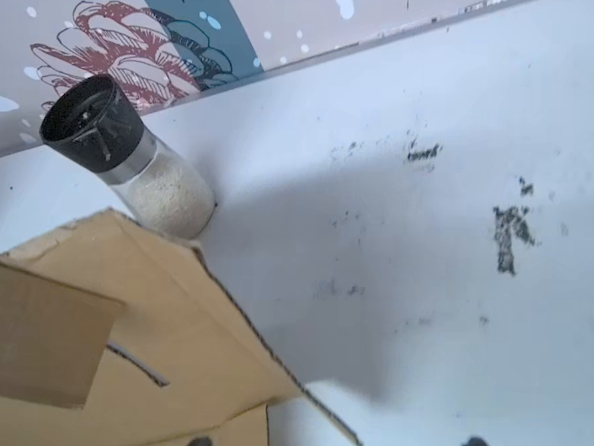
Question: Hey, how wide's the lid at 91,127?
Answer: ~5.4 cm

